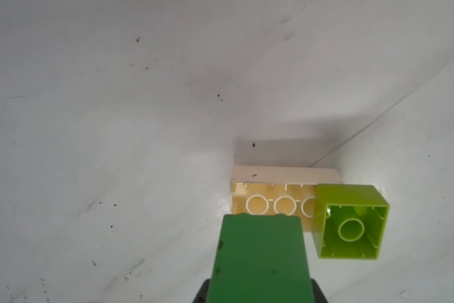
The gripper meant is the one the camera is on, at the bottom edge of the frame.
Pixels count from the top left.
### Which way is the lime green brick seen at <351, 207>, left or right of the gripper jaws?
Right

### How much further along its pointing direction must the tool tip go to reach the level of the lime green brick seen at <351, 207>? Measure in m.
0.041 m

